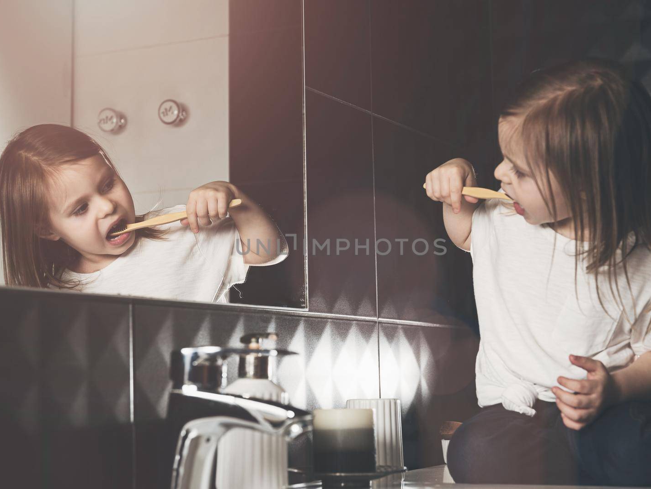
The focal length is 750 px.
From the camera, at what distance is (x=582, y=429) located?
3.36 feet

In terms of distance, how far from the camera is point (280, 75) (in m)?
1.04

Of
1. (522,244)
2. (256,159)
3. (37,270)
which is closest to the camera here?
(37,270)

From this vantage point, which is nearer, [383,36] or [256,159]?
[256,159]

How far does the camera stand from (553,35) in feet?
5.10

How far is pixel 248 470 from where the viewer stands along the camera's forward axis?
744 mm

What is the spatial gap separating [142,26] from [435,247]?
2.49 ft

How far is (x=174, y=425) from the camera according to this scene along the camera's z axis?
71 centimetres

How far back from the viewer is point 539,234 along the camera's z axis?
1144 mm

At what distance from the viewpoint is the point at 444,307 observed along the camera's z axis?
4.81 ft

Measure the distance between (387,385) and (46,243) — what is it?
2.33 feet

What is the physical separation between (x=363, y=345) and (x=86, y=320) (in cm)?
57

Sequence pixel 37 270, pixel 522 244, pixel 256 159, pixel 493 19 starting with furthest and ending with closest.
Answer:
pixel 493 19 → pixel 522 244 → pixel 256 159 → pixel 37 270

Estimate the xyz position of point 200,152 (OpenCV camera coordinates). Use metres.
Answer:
(-0.14, -0.10, 0.86)

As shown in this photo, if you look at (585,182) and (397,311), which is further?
(397,311)

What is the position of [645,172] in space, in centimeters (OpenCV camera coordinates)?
(47, -11, 109)

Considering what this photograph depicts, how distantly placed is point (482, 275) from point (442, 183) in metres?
0.19

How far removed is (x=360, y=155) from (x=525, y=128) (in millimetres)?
271

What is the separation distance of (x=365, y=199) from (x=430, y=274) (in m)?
0.26

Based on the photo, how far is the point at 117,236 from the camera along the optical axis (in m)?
0.78

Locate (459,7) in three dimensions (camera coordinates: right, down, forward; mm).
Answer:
(277, -490, 1554)

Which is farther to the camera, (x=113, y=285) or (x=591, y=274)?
(x=591, y=274)

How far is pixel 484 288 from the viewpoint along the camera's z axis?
125 cm
